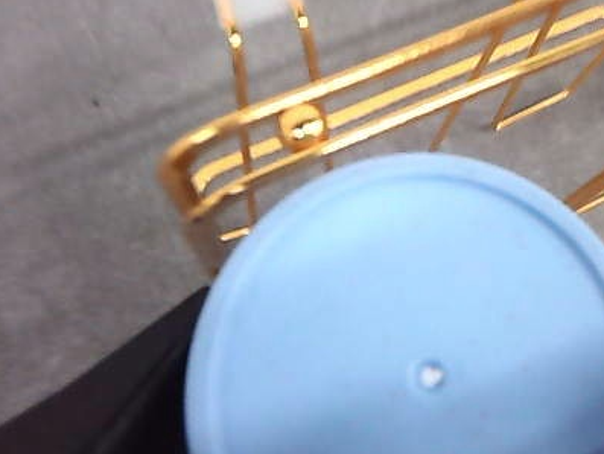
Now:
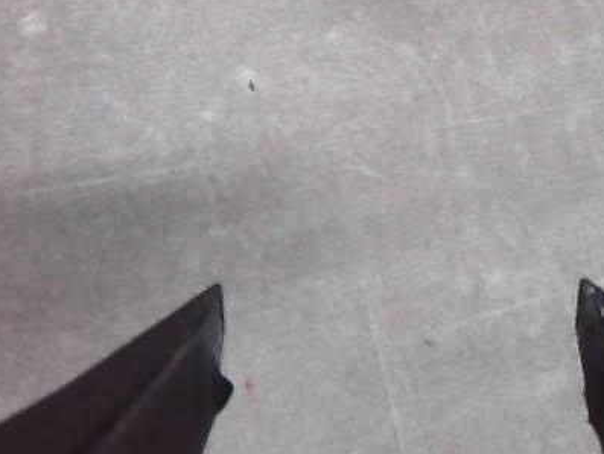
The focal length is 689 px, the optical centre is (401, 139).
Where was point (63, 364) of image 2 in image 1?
out of view
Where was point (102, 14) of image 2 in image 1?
out of view
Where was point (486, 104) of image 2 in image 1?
out of view
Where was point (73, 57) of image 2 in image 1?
out of view
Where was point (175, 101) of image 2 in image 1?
out of view
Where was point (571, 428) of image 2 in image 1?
out of view
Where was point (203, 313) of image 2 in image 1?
on the gripper
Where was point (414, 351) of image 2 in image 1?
out of view
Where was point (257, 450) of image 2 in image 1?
out of view
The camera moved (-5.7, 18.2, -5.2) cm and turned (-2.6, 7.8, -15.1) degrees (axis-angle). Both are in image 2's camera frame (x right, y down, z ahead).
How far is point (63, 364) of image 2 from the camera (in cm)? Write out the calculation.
In image 1: out of view, so can't triangulate
Estimated depth ~ 22.7 cm
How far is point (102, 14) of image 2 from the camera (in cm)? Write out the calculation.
In image 1: out of view, so can't triangulate
Estimated depth ~ 26.6 cm
